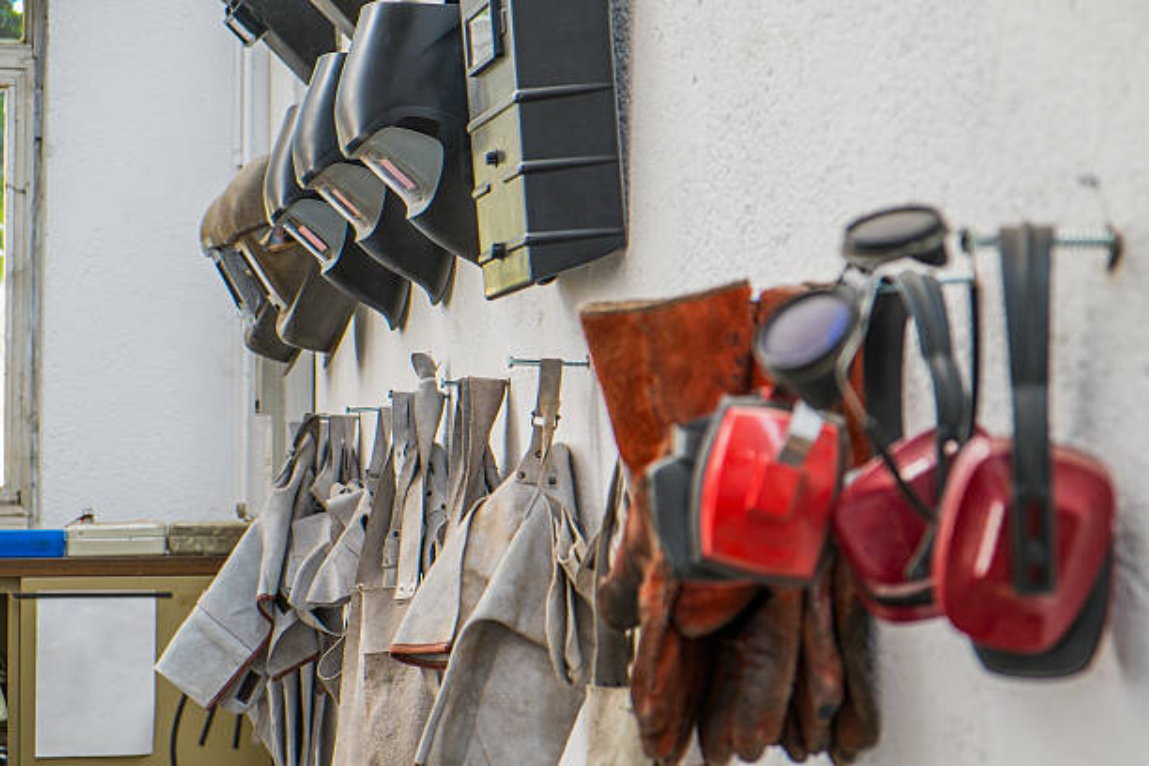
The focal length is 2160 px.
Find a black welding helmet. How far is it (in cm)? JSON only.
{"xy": [361, 190], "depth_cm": 268.3}
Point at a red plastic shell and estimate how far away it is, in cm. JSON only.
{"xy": [990, 547], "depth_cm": 94.6}
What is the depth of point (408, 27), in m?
2.203
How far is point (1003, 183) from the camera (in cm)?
111.3
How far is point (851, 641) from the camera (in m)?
1.204
